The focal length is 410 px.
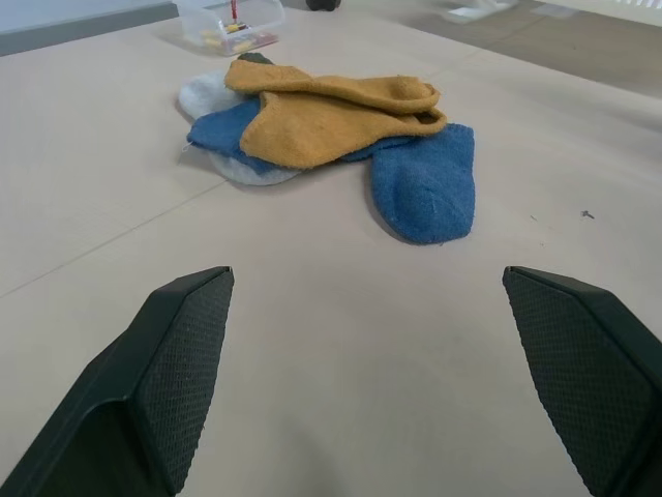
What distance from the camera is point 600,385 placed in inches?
2.61

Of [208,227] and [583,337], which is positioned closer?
[583,337]

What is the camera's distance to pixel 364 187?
0.286 meters

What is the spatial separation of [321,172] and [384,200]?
0.058 meters

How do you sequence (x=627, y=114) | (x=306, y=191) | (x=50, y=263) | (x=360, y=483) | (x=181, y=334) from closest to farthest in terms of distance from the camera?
(x=181, y=334) → (x=360, y=483) → (x=50, y=263) → (x=306, y=191) → (x=627, y=114)

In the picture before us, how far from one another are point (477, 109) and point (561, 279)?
1.101 ft

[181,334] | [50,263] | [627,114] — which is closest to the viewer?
[181,334]

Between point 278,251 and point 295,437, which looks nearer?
point 295,437

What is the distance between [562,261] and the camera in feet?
0.769

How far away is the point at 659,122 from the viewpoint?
0.359 meters

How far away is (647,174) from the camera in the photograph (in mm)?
298

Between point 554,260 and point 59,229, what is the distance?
301 millimetres

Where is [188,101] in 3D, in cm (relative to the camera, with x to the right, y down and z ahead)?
(-13.1, -13.5, 36.7)

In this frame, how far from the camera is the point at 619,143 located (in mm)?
333

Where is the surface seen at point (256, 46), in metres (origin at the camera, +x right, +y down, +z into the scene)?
(-0.093, -0.250, 0.492)

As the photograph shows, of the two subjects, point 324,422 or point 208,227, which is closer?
point 324,422

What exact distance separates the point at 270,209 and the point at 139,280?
0.296 feet

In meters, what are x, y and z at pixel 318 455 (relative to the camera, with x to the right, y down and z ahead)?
(-0.005, 0.079, 0.154)

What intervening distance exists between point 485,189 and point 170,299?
0.259 metres

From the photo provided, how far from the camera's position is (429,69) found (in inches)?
17.59

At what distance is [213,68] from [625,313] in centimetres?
45.7

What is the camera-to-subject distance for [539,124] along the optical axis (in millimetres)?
357

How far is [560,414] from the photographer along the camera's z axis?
7.7cm
